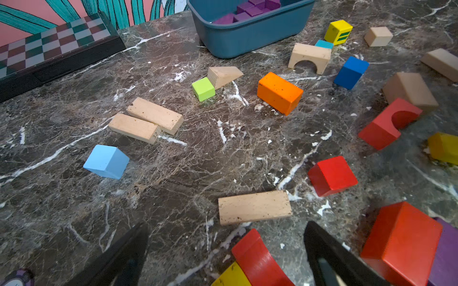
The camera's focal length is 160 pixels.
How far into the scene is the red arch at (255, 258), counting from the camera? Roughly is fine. Approximately 147 mm.
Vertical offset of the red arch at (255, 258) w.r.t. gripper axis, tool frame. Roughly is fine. Move 69 mm down.
